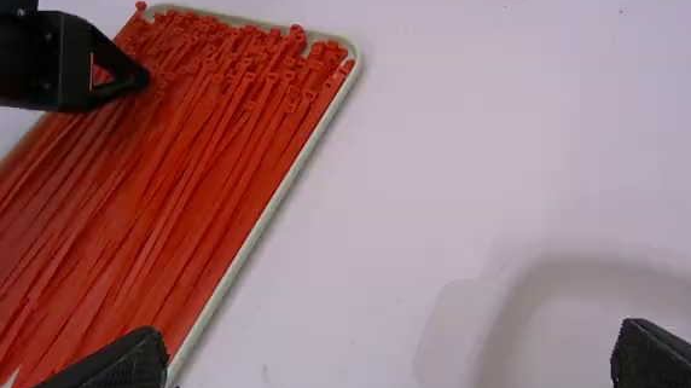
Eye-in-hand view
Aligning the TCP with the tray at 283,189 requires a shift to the left.
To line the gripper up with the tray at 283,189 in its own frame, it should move 7 cm to the left and 8 cm down.
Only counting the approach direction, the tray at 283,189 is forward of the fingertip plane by 22 cm.
